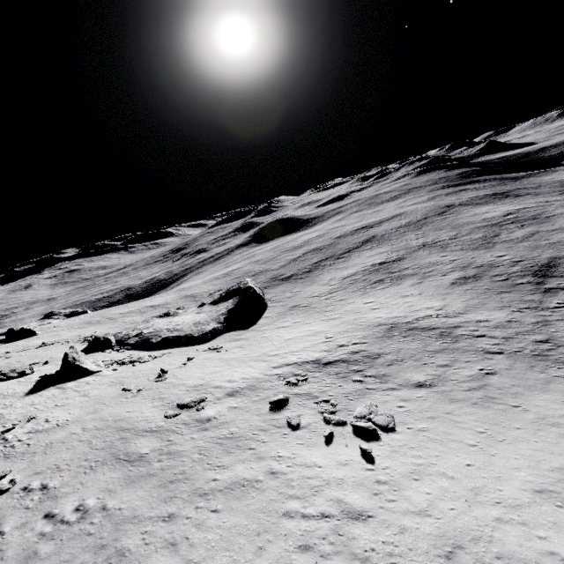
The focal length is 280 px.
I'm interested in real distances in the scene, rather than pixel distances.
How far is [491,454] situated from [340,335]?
16.5 meters

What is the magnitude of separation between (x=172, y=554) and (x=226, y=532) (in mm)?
1815

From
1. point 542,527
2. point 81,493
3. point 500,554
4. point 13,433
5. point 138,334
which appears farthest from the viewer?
point 138,334

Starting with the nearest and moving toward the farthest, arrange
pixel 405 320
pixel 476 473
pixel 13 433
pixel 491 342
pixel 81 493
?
pixel 476 473, pixel 81 493, pixel 13 433, pixel 491 342, pixel 405 320

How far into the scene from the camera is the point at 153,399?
20766 millimetres

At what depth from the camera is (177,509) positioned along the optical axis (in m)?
11.2

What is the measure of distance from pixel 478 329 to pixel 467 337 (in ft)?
6.40

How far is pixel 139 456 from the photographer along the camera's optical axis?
14.7 metres

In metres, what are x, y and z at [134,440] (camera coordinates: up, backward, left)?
(-9.04, -16.11, 8.43)

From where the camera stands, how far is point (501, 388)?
16.5 m

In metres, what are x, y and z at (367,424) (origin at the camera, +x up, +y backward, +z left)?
(-7.40, -14.66, -4.42)

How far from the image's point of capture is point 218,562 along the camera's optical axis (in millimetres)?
9078

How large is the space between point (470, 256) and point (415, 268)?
7562 mm

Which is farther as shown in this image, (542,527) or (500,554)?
(542,527)

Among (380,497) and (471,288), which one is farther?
(471,288)

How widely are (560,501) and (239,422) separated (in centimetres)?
1400

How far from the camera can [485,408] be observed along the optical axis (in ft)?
49.9

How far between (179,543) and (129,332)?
40758 mm

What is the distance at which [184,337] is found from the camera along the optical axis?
127 feet

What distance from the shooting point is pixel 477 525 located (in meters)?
9.26

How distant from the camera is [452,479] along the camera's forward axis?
11.1 metres

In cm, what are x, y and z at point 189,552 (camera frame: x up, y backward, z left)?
(-913, -953, 311)

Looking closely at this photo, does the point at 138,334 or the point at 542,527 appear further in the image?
the point at 138,334
